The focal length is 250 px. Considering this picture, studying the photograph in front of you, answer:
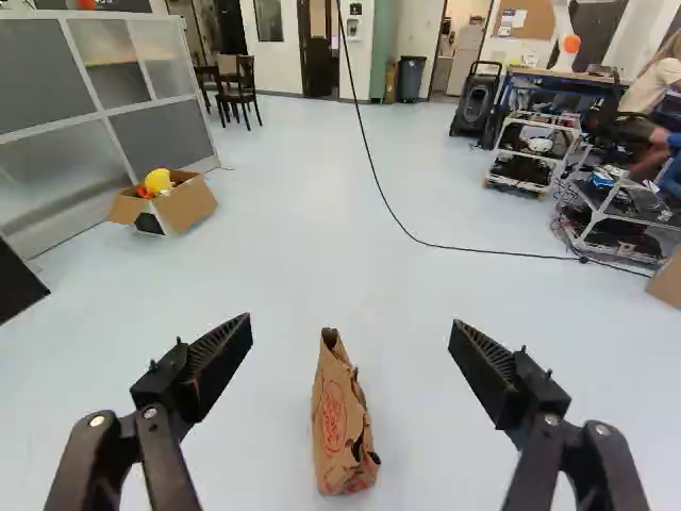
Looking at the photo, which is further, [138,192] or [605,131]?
[605,131]

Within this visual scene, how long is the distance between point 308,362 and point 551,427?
3.575ft

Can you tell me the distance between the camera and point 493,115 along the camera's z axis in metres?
3.37

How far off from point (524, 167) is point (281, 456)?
283.4cm

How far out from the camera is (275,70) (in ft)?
22.27

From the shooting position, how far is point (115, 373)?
105.1 centimetres

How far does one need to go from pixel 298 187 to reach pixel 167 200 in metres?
1.13

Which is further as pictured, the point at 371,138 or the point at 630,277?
the point at 371,138

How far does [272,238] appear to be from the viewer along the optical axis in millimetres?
1811

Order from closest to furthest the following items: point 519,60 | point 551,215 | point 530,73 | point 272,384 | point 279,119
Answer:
1. point 272,384
2. point 551,215
3. point 530,73
4. point 279,119
5. point 519,60

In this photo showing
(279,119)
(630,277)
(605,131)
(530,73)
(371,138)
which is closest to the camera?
(630,277)

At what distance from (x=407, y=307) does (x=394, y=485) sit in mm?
742

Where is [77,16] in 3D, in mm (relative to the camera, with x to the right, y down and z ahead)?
(-1619, -1479, 1400)

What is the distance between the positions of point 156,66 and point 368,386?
2702 millimetres

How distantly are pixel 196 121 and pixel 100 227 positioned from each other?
1.26 meters

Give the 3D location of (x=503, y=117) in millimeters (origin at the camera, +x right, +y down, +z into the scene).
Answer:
(1978, -1890, 3233)

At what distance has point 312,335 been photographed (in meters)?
1.20

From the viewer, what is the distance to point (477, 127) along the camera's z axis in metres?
3.74

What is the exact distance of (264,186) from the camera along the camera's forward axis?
2.48 m

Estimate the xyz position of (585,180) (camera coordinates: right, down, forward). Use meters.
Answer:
(1.753, -0.628, 1.854)

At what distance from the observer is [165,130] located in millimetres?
2155

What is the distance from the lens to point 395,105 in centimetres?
613.5

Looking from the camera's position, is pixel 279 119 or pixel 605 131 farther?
pixel 279 119
